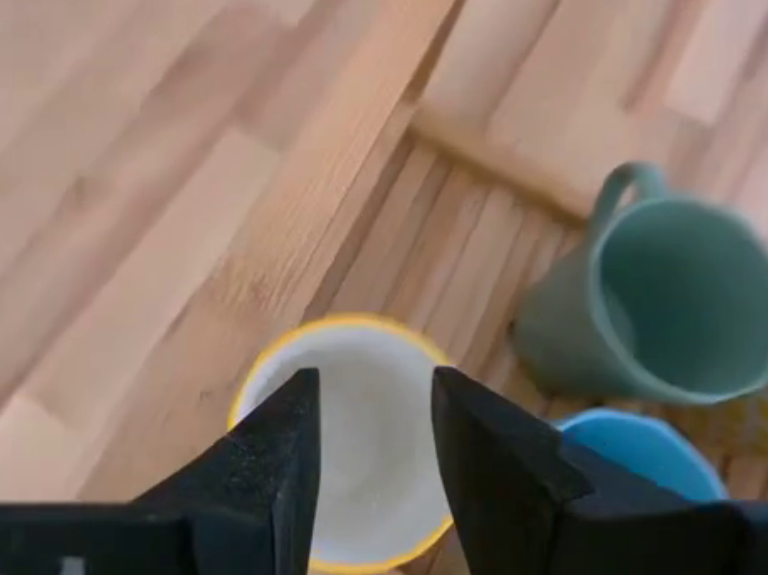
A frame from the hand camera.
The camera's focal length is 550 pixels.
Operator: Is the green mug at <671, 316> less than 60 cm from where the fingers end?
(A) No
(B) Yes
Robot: B
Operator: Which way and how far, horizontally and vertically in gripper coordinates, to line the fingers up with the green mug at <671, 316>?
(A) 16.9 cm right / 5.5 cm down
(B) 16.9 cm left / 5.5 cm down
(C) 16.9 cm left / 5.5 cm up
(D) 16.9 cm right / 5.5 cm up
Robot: A
